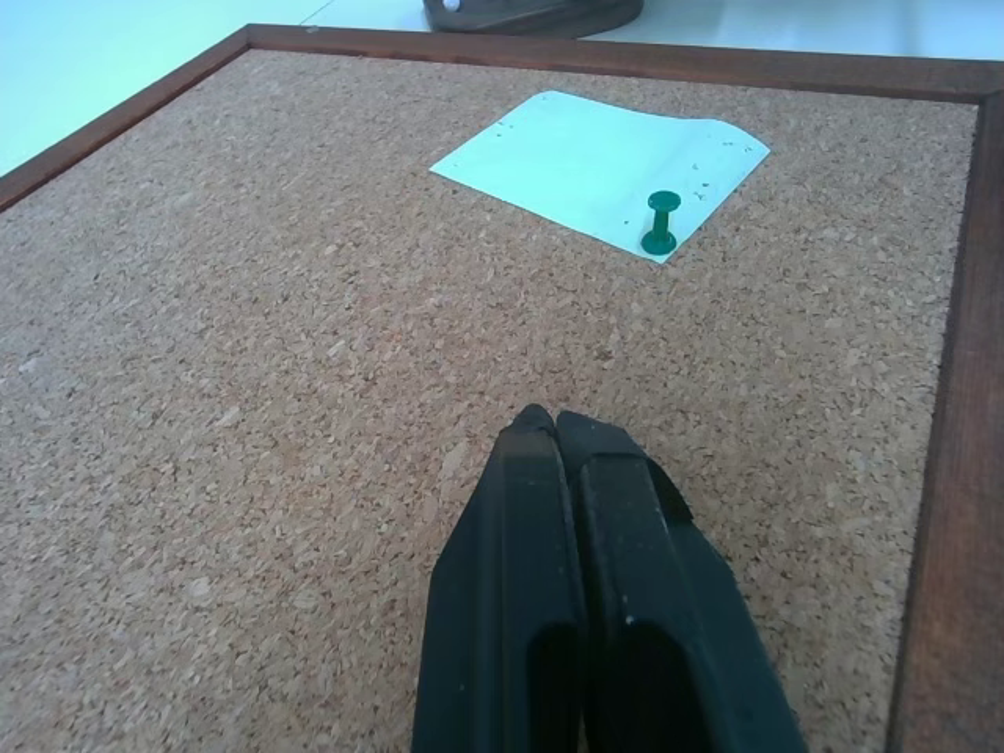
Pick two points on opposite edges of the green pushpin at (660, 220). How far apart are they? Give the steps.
True span ~ 1.4 cm
Edges: (658, 255), (663, 191)
Apparent span = sqrt((663 - 658)**2 + (255 - 191)**2) = 64 px
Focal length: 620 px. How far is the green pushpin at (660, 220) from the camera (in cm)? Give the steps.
Distance = focal length * true span / apparent span = 620 * 1.4 / 64 = 13.6 cm
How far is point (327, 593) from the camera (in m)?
0.094
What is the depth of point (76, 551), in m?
0.106
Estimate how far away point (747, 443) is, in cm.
10.0
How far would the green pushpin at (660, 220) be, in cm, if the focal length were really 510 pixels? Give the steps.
Distance = focal length * true span / apparent span = 510 * 1.4 / 64 = 11.2 cm
